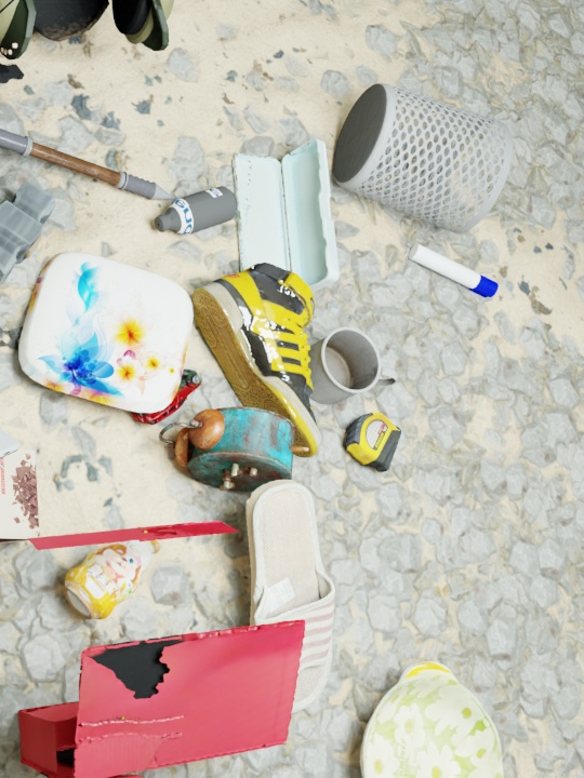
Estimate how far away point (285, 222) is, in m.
1.222
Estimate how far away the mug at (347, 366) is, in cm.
123.4
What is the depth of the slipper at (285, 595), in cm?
108.8
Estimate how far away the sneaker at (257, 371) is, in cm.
118.8
